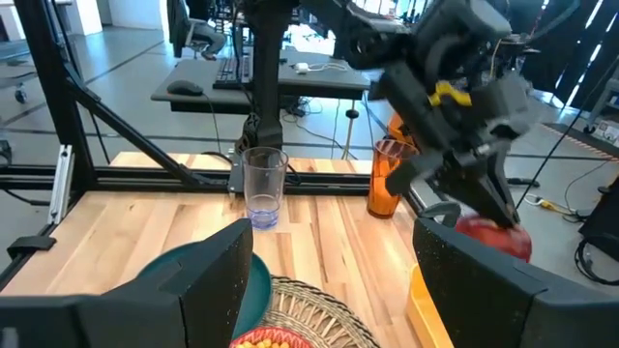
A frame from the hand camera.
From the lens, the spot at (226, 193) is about 27.8 inches away.
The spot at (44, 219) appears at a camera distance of 23.4 inches.
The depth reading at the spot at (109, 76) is 151.6 inches.
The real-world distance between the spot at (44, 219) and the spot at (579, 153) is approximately 180.0 inches.
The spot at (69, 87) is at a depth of 21.7 inches.
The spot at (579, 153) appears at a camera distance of 136.2 inches.
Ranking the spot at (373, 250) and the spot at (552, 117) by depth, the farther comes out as the spot at (552, 117).
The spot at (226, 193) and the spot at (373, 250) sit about 13.5 inches from each other.
